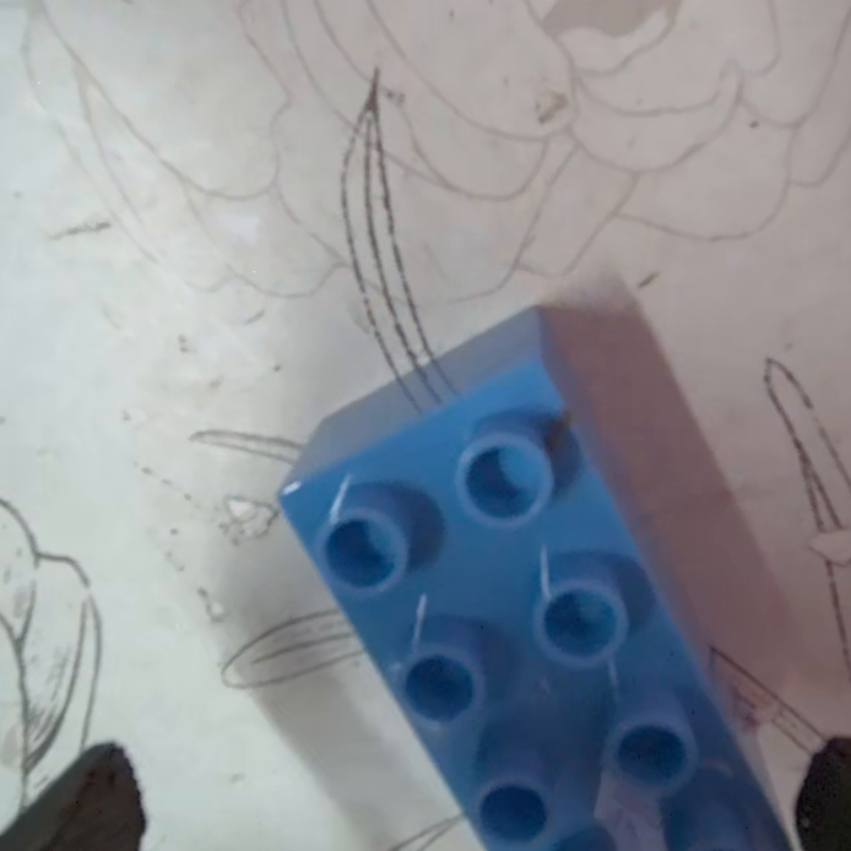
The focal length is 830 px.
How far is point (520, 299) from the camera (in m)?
0.099
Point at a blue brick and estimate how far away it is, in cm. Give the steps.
Position in the image: (459, 518)
Edges: (407, 715), (666, 594)
Span in pixels = √((666 - 407)² + (715 - 594)²) = 286 px
Real span ≈ 2.9 cm
Distance from the camera = focal length × real span / span in pixels = 830 × 2.9 / 286 = 8.4 cm
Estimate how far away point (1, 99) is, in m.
0.098
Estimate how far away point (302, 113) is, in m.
0.095
